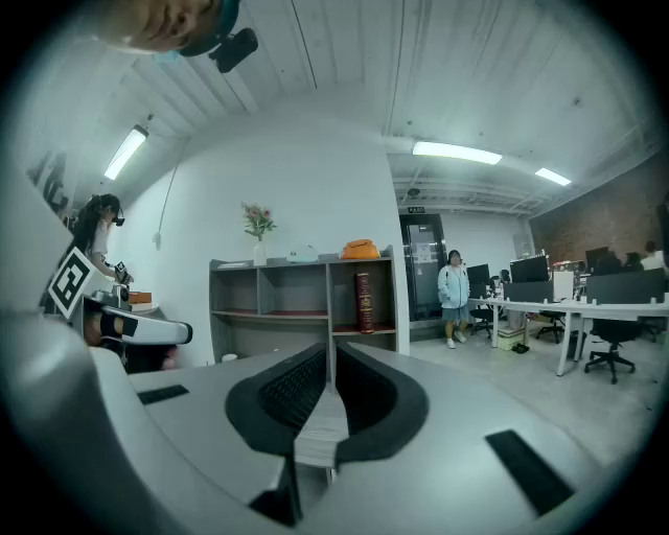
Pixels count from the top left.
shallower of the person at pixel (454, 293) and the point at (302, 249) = point at (302, 249)
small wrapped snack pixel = No small wrapped snack in this image
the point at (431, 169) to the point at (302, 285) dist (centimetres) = 268.6
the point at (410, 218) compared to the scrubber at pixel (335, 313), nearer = Not in view
